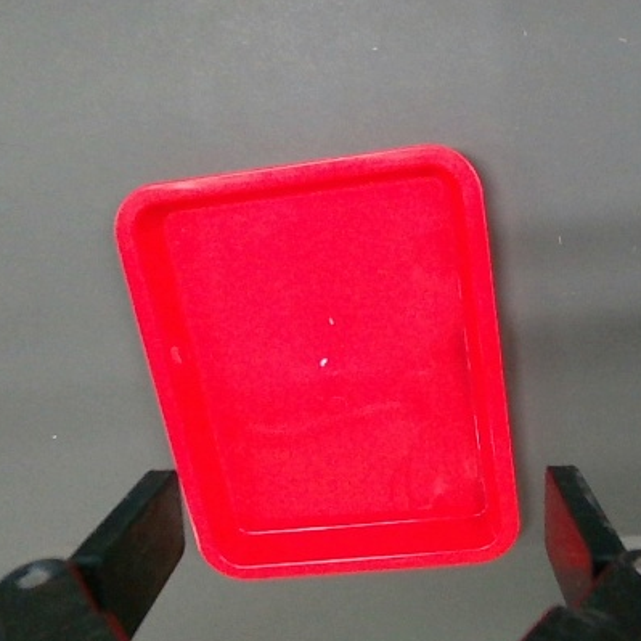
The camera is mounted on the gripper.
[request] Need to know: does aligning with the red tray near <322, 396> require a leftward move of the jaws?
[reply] yes
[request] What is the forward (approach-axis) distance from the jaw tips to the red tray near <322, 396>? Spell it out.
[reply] three hundred thirty-one millimetres
